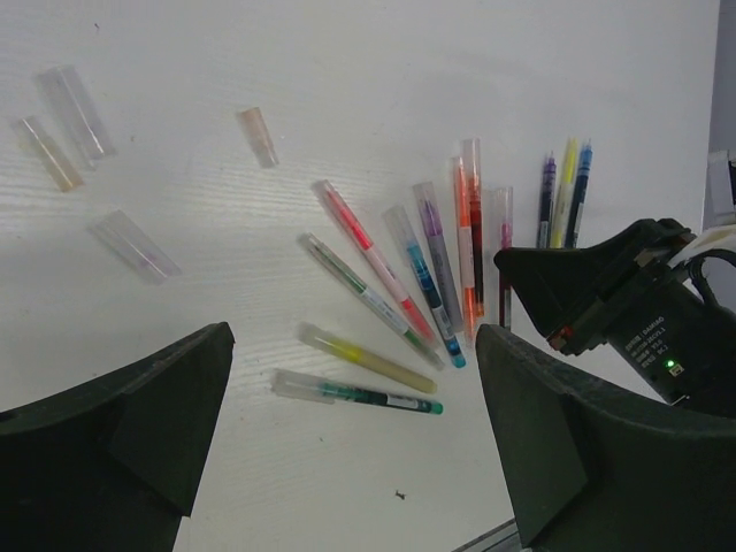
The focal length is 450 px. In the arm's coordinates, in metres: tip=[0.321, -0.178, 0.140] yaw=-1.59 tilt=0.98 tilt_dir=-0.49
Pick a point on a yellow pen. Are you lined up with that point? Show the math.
Yellow pen: pixel (313, 336)
Going straight down, the gripper lands at: (234, 301)
Error right in the picture ≈ 0.051 m
Error up in the picture ≈ -0.026 m
Picture right, in the arm's axes = (cos(yaw), sin(yaw)) = (cos(-1.59), sin(-1.59)) = (-0.019, -1.000)
Picture up, in the arm's axes = (-sin(yaw), cos(yaw)) = (1.000, -0.019)
Move = error right * picture right + error up * picture up = 0.051 * (-0.019, -1.000) + (-0.026) * (1.000, -0.019) = (-0.027, -0.051) m
New position = tip + move = (0.321, -0.178) + (-0.027, -0.051) = (0.294, -0.229) m
Length of the move = sqrt((-0.027)^2 + (-0.051)^2) = 0.058 m
Lined up (within 0.02 m)? 0.058 >= 0.02, so no
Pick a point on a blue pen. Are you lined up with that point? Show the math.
Blue pen: pixel (397, 219)
Going straight down, the gripper lands at: (234, 301)
Error right in the picture ≈ 0.115 m
Error up in the picture ≈ 0.051 m
Picture right, in the arm's axes = (cos(yaw), sin(yaw)) = (cos(-1.59), sin(-1.59)) = (-0.019, -1.000)
Picture up, in the arm's axes = (-sin(yaw), cos(yaw)) = (1.000, -0.019)
Move = error right * picture right + error up * picture up = 0.115 * (-0.019, -1.000) + 0.051 * (1.000, -0.019) = (0.049, -0.116) m
New position = tip + move = (0.321, -0.178) + (0.049, -0.116) = (0.370, -0.294) m
Length of the move = sqrt(0.049^2 + (-0.116)^2) = 0.126 m
Lined up (within 0.02 m)? 0.126 >= 0.02, so no
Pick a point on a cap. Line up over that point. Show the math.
Cap: pixel (251, 121)
Going straight down, the gripper lands at: (234, 301)
Error right in the picture ≈ 0.010 m
Error up in the picture ≈ 0.101 m
Picture right, in the arm's axes = (cos(yaw), sin(yaw)) = (cos(-1.59), sin(-1.59)) = (-0.019, -1.000)
Picture up, in the arm's axes = (-sin(yaw), cos(yaw)) = (1.000, -0.019)
Move = error right * picture right + error up * picture up = 0.010 * (-0.019, -1.000) + 0.101 * (1.000, -0.019) = (0.101, -0.012) m
New position = tip + move = (0.321, -0.178) + (0.101, -0.012) = (0.422, -0.190) m
Length of the move = sqrt(0.101^2 + (-0.012)^2) = 0.102 m
Already lined up (within 0.02 m)? 0.102 >= 0.02, so no
